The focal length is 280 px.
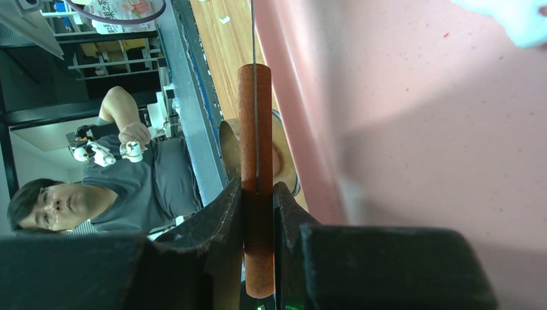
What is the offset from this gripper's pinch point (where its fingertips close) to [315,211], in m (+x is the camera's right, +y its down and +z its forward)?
(0.031, 0.014, 0.002)

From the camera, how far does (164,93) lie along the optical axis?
928mm

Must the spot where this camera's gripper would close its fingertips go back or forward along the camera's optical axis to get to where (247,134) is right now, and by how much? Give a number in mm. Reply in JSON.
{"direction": "back", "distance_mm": 32}

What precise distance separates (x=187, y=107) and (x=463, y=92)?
619 millimetres

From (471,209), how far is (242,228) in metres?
0.068

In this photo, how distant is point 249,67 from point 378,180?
2.77 inches

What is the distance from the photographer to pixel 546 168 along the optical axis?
62mm

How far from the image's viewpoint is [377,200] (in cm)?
11.7

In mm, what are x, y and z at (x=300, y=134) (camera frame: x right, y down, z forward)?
(17, -11, 155)

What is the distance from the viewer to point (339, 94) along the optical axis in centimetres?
12.4

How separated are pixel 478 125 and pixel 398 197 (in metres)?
0.041

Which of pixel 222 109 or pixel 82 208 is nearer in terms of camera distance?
pixel 222 109

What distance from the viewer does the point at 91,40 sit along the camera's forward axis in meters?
3.856

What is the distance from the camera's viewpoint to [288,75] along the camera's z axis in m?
0.159

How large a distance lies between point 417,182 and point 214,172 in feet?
1.425

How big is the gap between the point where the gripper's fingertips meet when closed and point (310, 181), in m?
0.028

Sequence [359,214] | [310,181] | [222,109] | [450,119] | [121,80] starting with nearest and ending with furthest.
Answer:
[450,119] → [359,214] → [310,181] → [222,109] → [121,80]

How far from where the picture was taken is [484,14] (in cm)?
6.6

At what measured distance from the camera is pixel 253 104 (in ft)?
0.377

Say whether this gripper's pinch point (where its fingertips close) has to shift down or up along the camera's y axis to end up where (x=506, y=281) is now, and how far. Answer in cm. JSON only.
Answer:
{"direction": "down", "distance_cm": 1.7}

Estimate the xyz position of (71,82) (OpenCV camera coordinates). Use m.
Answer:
(-3.018, -1.076, 4.146)

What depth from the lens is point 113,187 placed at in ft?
3.843

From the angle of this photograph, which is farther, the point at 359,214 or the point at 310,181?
the point at 310,181

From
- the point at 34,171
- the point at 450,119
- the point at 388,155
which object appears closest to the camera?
the point at 450,119

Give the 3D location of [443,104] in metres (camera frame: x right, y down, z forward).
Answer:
(0.051, -0.014, 0.081)

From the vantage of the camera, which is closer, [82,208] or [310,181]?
[310,181]

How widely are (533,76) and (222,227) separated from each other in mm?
86
